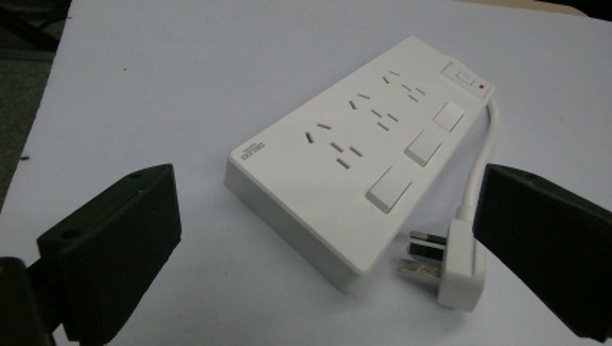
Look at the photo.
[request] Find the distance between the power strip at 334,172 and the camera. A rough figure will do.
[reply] around 16 centimeters
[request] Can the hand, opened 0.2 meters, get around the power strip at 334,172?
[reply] yes
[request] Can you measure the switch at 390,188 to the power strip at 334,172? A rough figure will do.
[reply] around 3 centimeters
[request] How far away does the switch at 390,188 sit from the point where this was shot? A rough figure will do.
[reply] around 16 centimeters
